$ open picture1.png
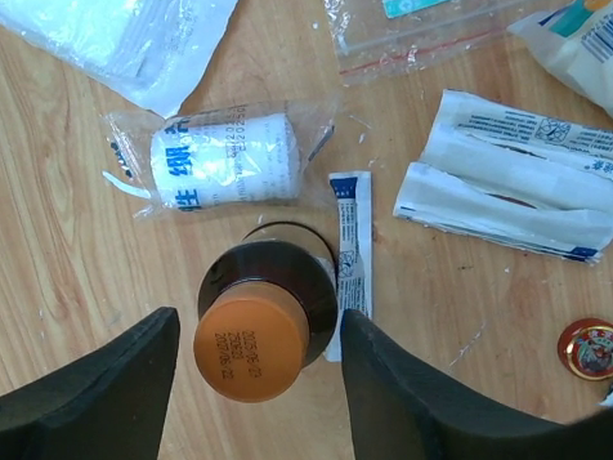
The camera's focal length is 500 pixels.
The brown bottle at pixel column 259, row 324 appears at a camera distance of 4.8 in.
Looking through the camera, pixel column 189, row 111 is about 8.4 in away.
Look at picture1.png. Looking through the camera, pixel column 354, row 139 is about 8.3 in away.
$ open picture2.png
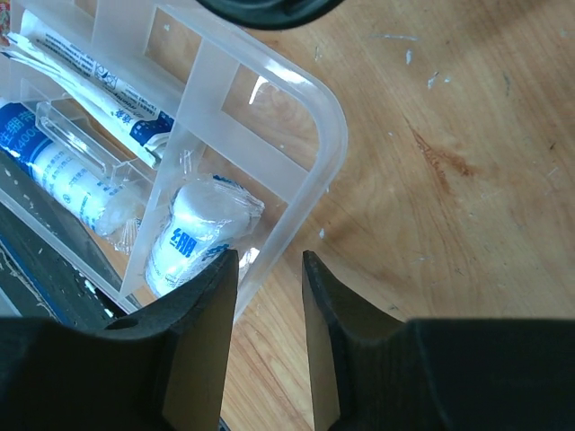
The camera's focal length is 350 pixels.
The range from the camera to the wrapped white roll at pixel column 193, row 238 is 5.5 in.
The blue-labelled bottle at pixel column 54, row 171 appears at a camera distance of 6.6 in.
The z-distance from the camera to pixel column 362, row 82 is 4.8 in.
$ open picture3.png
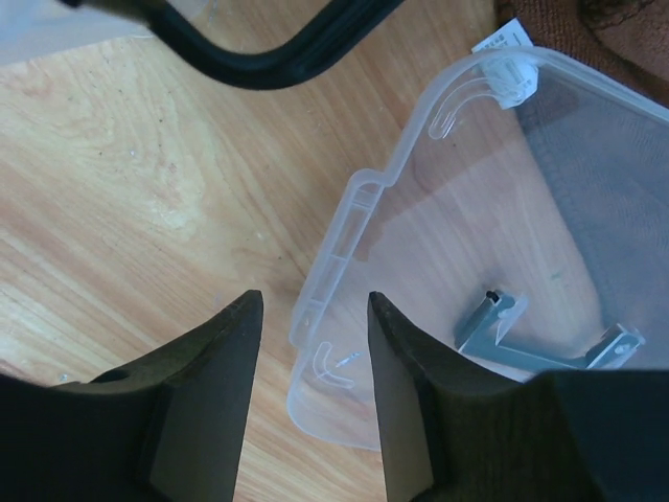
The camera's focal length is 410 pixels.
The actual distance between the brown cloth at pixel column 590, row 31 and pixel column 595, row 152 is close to 2.0 in.
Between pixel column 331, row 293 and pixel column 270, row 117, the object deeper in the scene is pixel column 331, row 293.
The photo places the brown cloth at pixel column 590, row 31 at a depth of 4.7 in.
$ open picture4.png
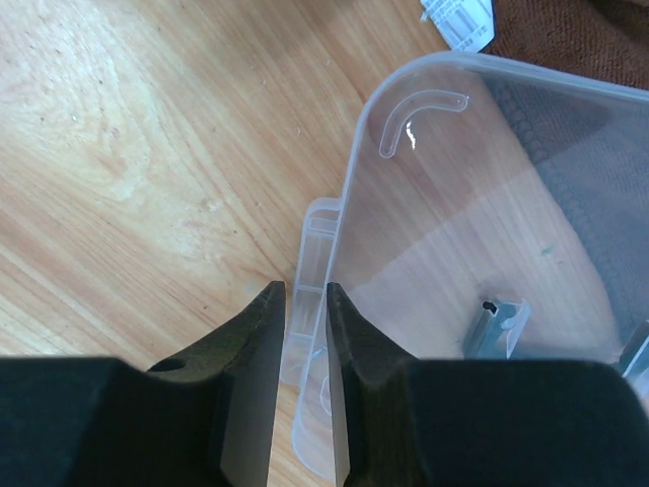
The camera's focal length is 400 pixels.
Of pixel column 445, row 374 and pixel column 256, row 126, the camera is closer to pixel column 445, row 374.
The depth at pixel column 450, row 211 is 6.0 in.
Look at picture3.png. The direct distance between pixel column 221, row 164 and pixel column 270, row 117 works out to 0.9 in.
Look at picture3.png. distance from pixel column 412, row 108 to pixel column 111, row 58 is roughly 3.8 in
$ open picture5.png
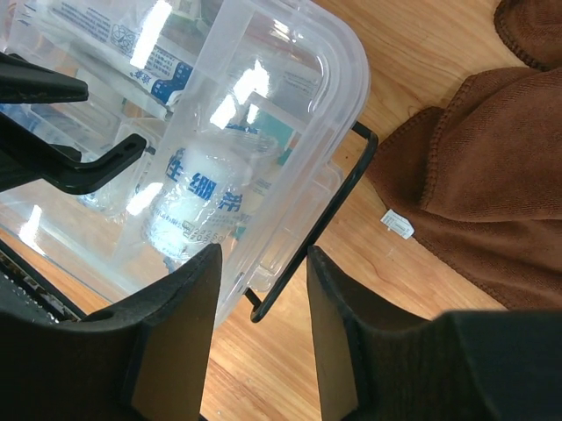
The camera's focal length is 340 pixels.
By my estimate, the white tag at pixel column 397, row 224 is 10.0 in from the camera.
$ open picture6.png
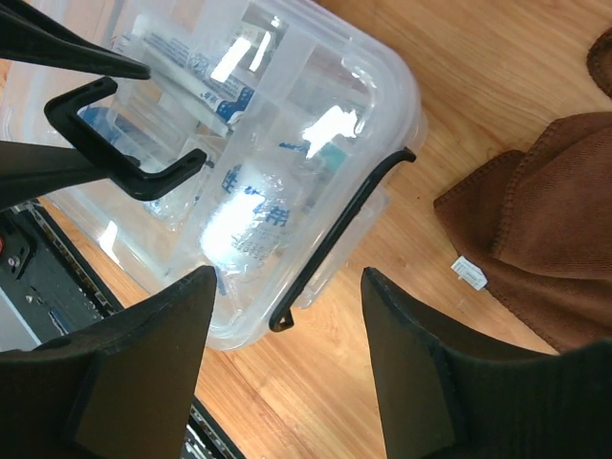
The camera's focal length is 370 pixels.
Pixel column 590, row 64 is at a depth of 8.6 in.
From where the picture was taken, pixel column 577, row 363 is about 1.5 in away.
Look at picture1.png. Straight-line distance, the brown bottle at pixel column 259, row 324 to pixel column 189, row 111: 4.8 in.
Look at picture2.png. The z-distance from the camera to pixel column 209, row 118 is 5.8 in.
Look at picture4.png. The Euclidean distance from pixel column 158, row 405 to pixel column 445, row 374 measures 1.3 in.
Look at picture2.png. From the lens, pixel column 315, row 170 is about 5.4 in away.
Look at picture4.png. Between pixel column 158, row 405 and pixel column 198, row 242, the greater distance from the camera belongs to pixel column 198, row 242.
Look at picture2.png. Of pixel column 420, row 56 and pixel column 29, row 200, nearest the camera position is pixel column 420, row 56.
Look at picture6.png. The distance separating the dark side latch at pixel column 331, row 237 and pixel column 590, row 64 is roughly 7.6 in.
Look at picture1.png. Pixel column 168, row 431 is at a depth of 9.2 in.
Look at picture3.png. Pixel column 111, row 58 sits 4.7 in from the camera.
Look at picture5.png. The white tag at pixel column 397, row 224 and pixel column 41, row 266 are 14.5 in apart.
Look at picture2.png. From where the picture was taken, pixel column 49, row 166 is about 6.6 in away.
